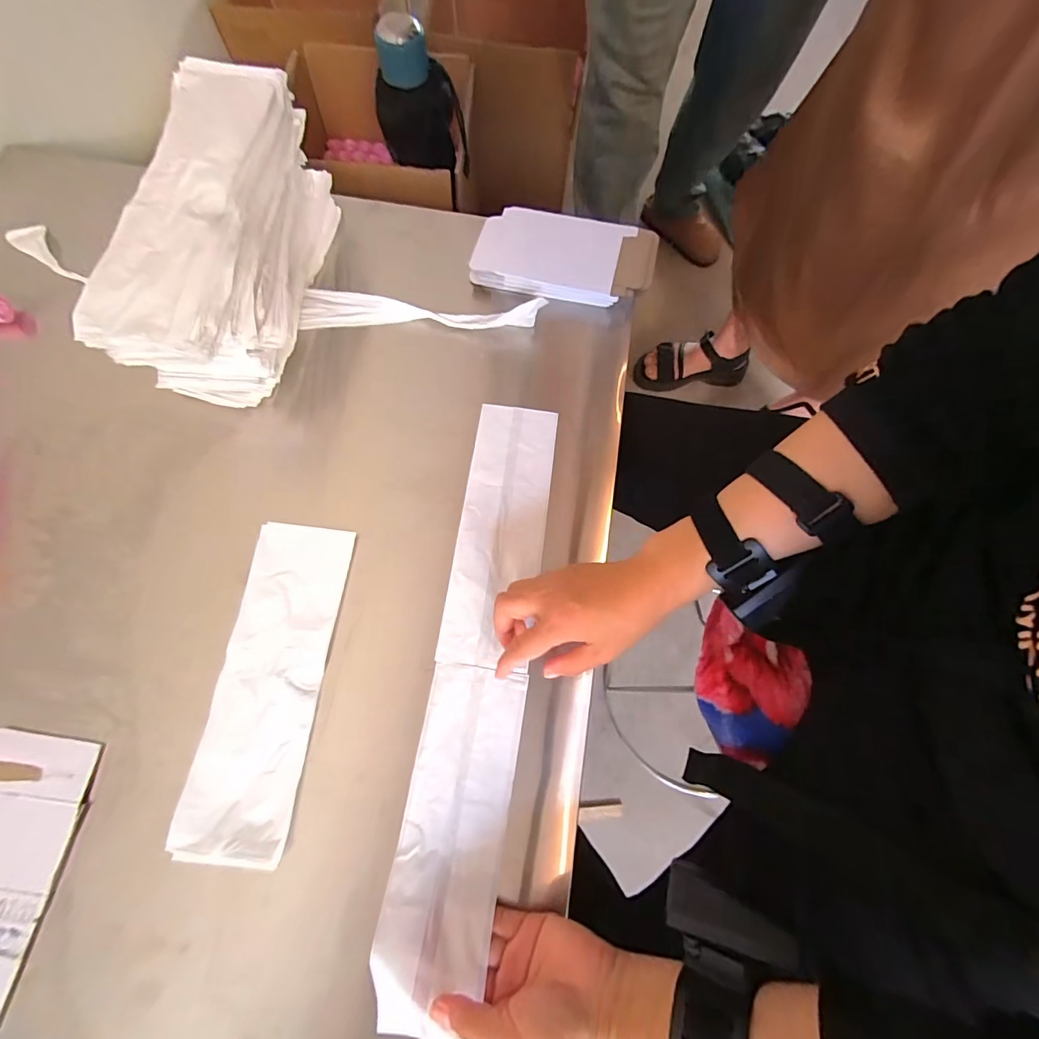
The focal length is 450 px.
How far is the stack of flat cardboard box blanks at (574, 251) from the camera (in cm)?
50.7
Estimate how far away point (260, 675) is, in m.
0.364
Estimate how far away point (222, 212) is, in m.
0.368
